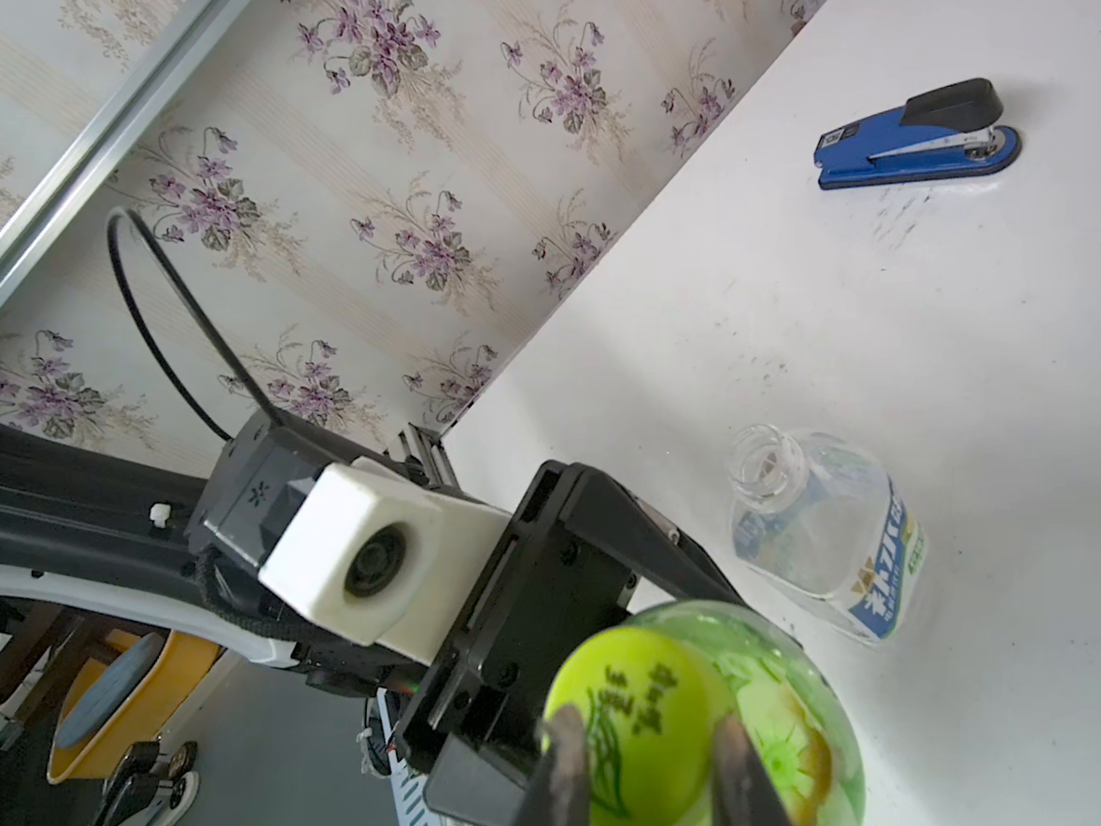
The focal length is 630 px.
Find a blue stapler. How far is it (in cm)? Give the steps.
Location: (933, 139)
Endpoints: (820, 170), (996, 122)
Apparent size = √((996 - 820)² + (170 - 122)²) = 182 px
Physical size ≈ 13.6 cm
Distance = focal length · physical size / apparent size = 630 · 13.6 / 182 = 47.1 cm
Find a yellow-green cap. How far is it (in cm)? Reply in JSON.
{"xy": [646, 692], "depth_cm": 9.4}
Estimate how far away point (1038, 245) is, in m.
0.430
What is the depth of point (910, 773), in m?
0.333
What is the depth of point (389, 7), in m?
0.592
